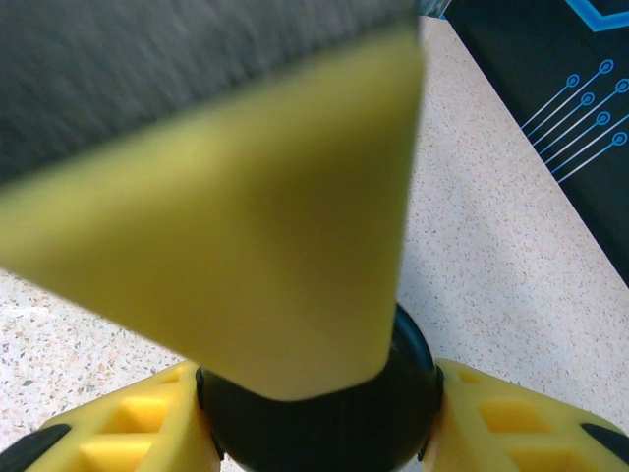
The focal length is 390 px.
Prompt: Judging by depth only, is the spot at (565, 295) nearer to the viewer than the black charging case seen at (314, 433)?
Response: Nope.

